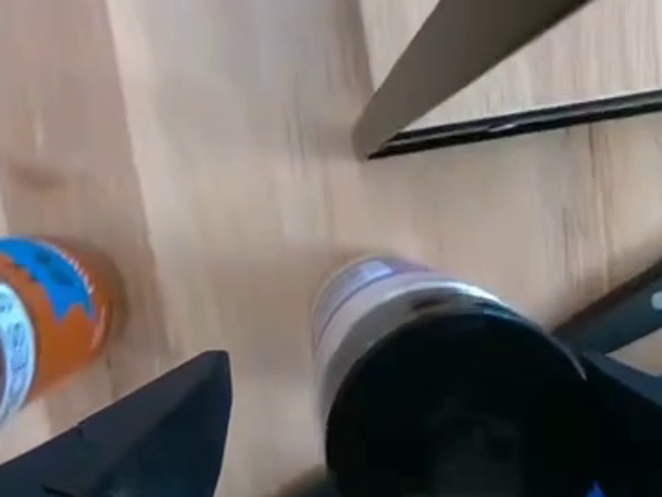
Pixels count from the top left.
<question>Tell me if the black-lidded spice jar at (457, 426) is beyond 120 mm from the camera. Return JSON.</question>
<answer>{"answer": false}</answer>
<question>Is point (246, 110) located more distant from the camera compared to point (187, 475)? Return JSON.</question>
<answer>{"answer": true}</answer>
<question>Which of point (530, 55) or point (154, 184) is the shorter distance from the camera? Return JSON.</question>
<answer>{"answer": "point (530, 55)"}</answer>
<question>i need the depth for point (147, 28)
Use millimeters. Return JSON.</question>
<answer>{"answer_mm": 192}</answer>
